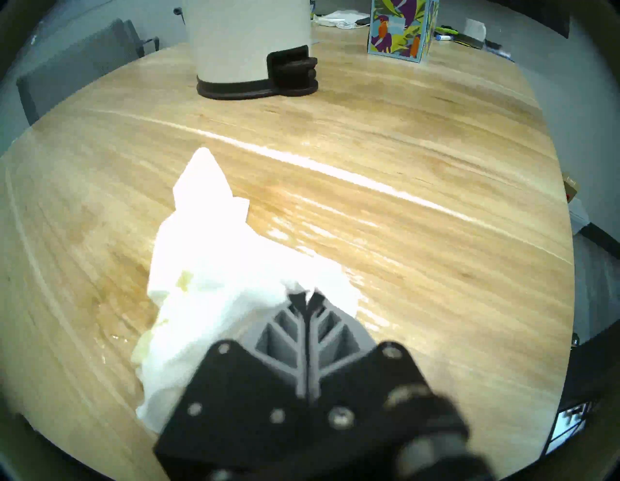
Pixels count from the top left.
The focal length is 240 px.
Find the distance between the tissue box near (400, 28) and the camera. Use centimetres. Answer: About 37.9 centimetres.
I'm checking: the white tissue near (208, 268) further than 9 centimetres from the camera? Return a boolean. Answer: true
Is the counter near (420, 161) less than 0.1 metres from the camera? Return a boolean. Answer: false
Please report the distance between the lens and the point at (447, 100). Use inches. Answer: Around 11.3 inches.
